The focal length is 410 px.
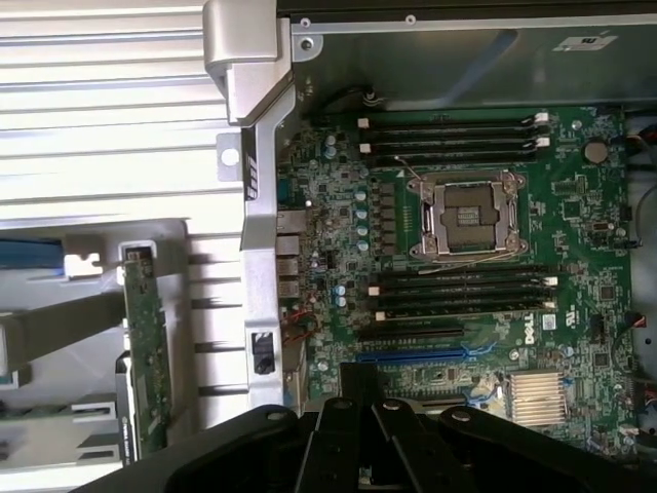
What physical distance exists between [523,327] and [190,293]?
0.956 ft

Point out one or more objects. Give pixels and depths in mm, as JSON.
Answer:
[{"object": "empty processor socket", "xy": [461, 217], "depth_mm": 340}]

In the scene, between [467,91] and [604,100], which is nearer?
[467,91]

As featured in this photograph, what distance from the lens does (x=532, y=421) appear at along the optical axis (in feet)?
1.124

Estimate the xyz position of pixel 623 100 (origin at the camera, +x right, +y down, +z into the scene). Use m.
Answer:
(0.249, -0.127, 0.339)

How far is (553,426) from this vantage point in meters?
0.348

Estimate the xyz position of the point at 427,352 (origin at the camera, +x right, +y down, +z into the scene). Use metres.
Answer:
(0.083, 0.086, 0.340)

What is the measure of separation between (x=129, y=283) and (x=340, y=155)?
18.9 cm

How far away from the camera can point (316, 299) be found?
0.340 metres

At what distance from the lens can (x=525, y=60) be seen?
25.3cm

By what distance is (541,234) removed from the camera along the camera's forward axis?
346 millimetres

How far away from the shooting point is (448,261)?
0.340m

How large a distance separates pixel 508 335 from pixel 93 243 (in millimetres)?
366

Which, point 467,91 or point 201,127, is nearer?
point 467,91

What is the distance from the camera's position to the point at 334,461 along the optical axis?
8.3 cm

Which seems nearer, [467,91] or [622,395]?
[467,91]

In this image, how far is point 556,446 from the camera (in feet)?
0.297

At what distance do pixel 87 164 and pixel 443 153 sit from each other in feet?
1.017
